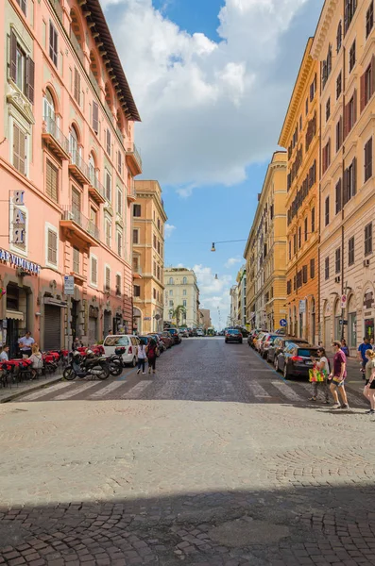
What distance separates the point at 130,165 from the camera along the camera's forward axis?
46688mm

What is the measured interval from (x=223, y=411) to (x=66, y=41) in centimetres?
2398

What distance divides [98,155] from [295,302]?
927 inches

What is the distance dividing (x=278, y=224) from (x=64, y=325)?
37.8m

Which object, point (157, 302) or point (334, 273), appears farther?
point (157, 302)

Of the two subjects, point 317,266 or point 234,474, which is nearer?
point 234,474

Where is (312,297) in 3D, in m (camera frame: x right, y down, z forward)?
(9.41, 1.10, 38.75)

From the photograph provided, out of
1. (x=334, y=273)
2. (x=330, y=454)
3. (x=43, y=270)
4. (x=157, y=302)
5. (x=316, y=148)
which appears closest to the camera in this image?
(x=330, y=454)

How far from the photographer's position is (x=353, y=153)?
26.8 m

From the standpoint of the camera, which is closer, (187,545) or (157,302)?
(187,545)

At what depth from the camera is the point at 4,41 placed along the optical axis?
64.8 feet

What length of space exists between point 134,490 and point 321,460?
2.88 metres

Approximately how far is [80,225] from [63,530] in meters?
25.5

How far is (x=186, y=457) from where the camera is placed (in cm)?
734

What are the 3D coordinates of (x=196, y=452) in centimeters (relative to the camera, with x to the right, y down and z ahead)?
(13, 254, 769)

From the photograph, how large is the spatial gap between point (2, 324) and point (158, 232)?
50327 mm

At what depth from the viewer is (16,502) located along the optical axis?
5559 millimetres

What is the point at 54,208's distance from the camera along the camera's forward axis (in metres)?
25.9

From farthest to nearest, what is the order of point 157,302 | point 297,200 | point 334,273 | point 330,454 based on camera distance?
point 157,302 → point 297,200 → point 334,273 → point 330,454

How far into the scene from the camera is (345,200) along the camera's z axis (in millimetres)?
28719

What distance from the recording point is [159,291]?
70250 millimetres

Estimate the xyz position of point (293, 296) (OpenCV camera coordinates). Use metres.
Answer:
(10.18, 1.32, 49.44)

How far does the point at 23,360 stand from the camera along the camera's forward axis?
1772cm
